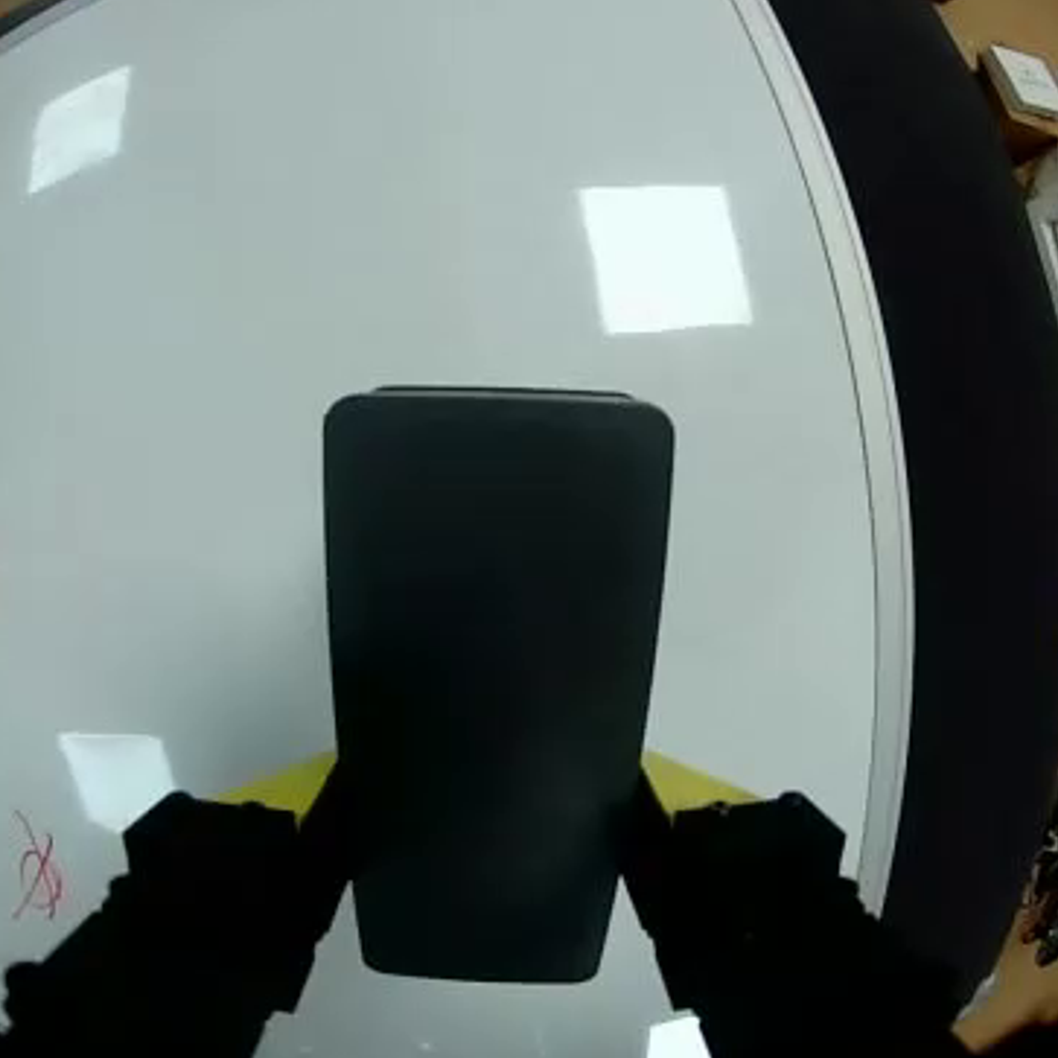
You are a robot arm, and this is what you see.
- gripper aperture needed for the eraser near (494, 677)? No need to be exact.
- 5cm
